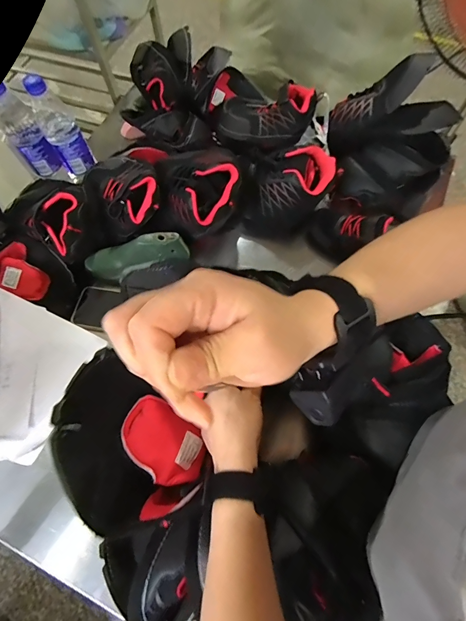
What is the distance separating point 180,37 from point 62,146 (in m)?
0.372

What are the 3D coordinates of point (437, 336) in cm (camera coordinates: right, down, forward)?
(25.9, 3.3, 41.9)

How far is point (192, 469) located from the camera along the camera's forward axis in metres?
0.340

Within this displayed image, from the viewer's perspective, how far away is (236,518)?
0.862ft

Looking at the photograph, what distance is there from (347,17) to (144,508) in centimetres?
162.6

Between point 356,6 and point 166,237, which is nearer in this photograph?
point 166,237

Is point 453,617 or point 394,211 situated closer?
point 453,617

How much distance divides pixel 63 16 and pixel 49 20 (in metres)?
0.080

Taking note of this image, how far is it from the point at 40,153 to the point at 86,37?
40.3 cm

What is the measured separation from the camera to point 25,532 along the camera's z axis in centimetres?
49.4

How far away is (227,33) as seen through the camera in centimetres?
151.3

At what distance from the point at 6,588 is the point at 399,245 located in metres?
1.569

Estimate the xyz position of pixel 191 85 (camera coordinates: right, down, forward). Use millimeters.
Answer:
(-91, -494, 727)

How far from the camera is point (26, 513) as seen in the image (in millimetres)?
514

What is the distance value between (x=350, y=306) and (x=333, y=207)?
1.806ft

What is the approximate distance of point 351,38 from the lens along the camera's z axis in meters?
1.258

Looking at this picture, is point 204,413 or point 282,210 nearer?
point 204,413

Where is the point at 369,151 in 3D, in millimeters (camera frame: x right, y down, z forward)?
(259, -302, 630)

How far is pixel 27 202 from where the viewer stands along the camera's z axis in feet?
2.100

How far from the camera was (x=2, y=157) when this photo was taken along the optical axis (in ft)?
2.109

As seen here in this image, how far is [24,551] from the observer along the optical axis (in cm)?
47.3

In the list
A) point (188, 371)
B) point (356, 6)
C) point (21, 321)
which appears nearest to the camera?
point (188, 371)

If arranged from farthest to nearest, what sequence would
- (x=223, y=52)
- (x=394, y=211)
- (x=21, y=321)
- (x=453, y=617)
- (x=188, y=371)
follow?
(x=223, y=52) > (x=394, y=211) > (x=21, y=321) > (x=453, y=617) > (x=188, y=371)
